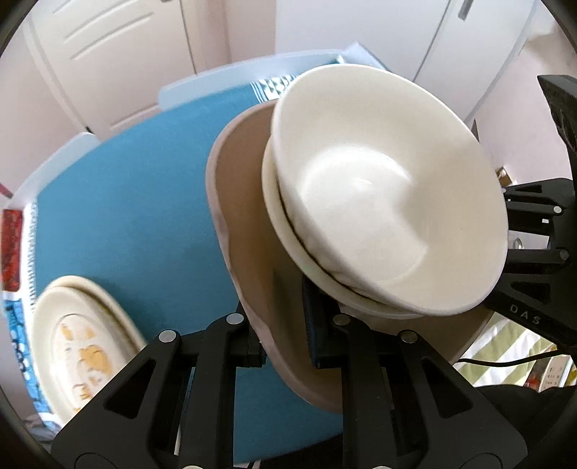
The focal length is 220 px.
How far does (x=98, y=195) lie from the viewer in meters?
0.206

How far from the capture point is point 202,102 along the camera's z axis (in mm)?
263

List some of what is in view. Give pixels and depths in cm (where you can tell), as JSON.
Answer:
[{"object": "blue cloth", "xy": [137, 202], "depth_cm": 20.5}, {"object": "red packet", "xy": [11, 249]}]

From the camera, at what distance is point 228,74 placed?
24.8cm

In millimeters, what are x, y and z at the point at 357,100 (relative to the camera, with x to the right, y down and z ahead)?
(40, -75, 105)

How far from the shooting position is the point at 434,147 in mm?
106

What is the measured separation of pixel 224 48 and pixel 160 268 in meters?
1.163

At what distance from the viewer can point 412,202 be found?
4.92 inches

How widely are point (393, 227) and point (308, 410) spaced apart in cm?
15.7

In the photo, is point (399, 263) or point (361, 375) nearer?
point (361, 375)

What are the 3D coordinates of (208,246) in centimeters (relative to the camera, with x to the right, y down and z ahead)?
(-7.0, 1.2, 19.2)

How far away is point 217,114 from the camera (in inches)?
10.14

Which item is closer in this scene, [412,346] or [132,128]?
[412,346]

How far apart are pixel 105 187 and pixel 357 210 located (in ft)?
0.958

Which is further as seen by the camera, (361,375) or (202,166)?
(202,166)

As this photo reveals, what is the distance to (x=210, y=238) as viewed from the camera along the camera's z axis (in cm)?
19.5

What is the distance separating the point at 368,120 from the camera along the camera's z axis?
114 millimetres

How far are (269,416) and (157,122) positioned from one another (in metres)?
0.371
